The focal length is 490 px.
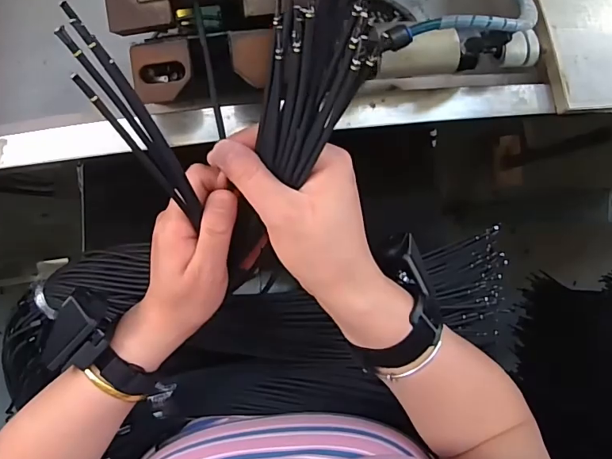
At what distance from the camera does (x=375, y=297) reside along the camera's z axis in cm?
29.5

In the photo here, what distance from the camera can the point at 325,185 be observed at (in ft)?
0.900

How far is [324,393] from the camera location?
16.79 inches

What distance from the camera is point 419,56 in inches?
11.68

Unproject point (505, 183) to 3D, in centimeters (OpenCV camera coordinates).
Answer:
(48.3, -9.8, 109.6)

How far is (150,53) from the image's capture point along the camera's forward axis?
25.6cm

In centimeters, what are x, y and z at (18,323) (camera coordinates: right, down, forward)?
(-34.0, 12.2, 50.5)

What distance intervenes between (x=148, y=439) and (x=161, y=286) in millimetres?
221

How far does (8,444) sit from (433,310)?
13.51 inches

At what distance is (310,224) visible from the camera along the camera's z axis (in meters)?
0.271

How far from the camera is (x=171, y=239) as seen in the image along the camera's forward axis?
298 mm

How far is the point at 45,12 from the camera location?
38.7 cm

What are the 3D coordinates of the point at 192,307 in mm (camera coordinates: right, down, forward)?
(-74, 52, 313)

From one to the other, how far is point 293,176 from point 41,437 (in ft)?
0.908

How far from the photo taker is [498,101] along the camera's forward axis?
1.169 feet
